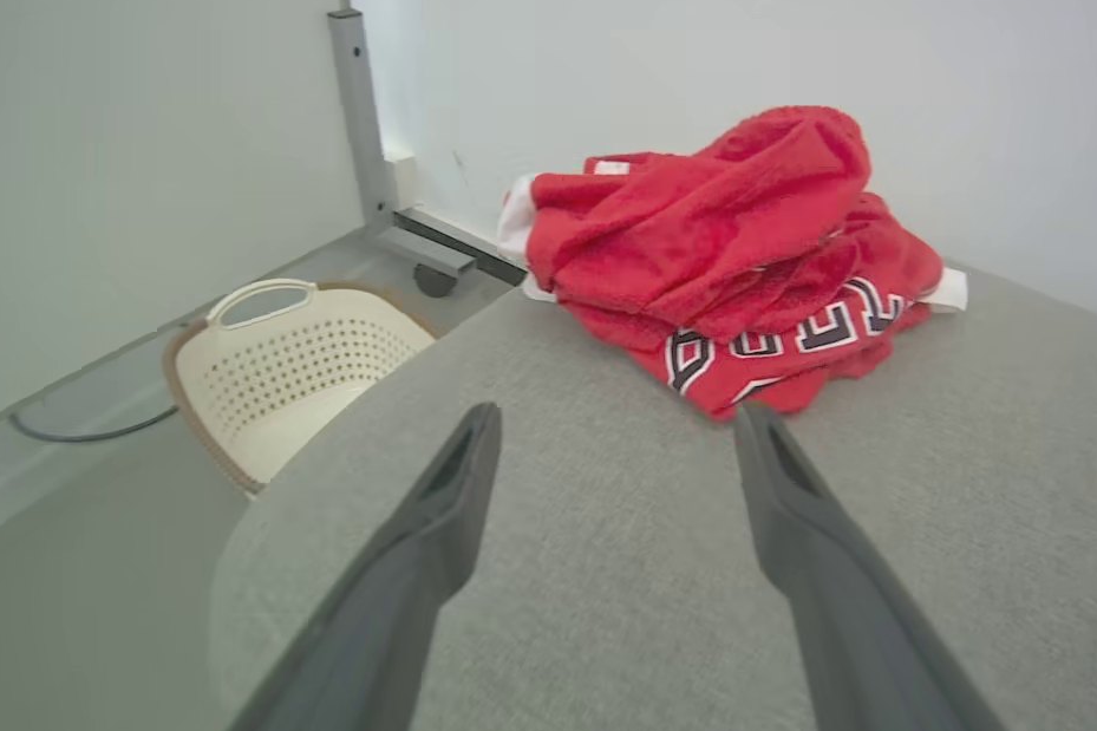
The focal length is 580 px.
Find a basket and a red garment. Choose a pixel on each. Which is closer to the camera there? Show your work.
Basket: pixel (266, 374), depth ~ 67.4 cm
Red garment: pixel (723, 256), depth ~ 26.5 cm
Comparison: 26.5 < 67.4
Closer to the camera: red garment
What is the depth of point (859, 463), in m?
0.269
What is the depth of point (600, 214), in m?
0.290
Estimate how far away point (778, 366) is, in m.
0.270
